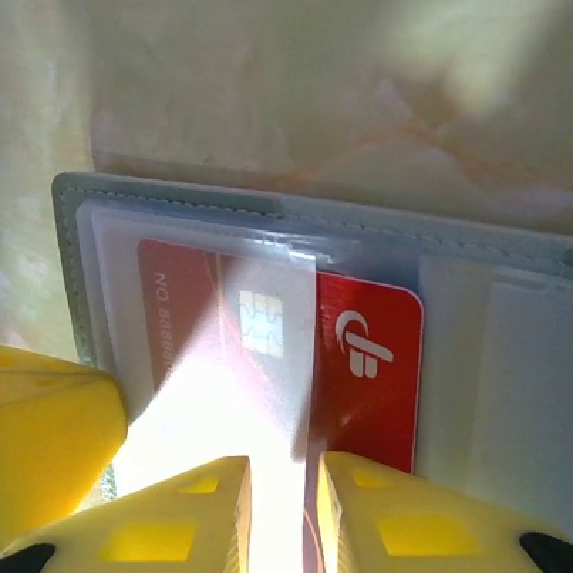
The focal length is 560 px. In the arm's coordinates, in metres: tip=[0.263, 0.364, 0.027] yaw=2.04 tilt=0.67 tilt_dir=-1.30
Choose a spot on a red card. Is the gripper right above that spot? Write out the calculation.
Red card: at (367, 349)
Going straight down, the gripper lands at: (306, 464)
Offset right in the picture ≈ 0.011 m
Offset up in the picture ≈ 0.025 m
Picture right, in the arm's axes = (cos(yaw), sin(yaw)) = (cos(2.04), sin(2.04)) = (-0.452, 0.892)
Picture up, in the arm's axes = (-sin(yaw), cos(yaw)) = (-0.892, -0.452)
Move = offset right × picture right + offset up × picture up = 0.011 × (-0.452, 0.892) + 0.025 × (-0.892, -0.452) = (-0.027, -0.001) m
Goal = tip + move = (0.263, 0.364) + (-0.027, -0.001) = (0.236, 0.363) m
Distance to move = √((-0.027)² + (-0.001)²) = 0.027 m
Lined up (within 0.02 m)? 0.027 ≥ 0.02, so no
